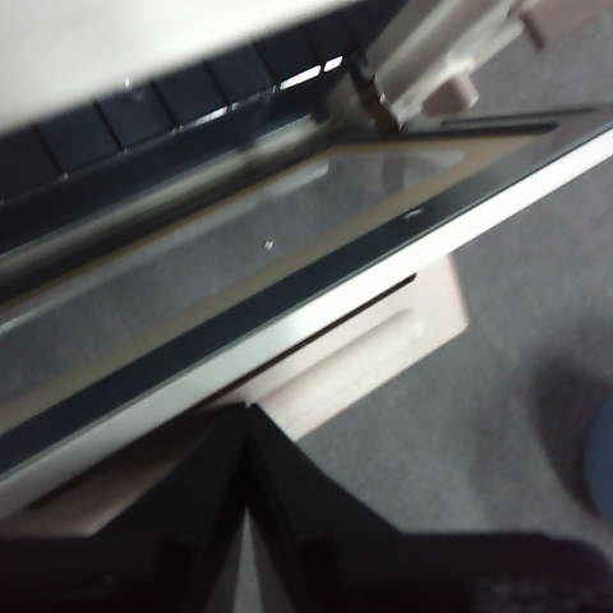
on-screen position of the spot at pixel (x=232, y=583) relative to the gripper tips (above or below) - below
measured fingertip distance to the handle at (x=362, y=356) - 0.050 meters
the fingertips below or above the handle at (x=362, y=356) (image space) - below
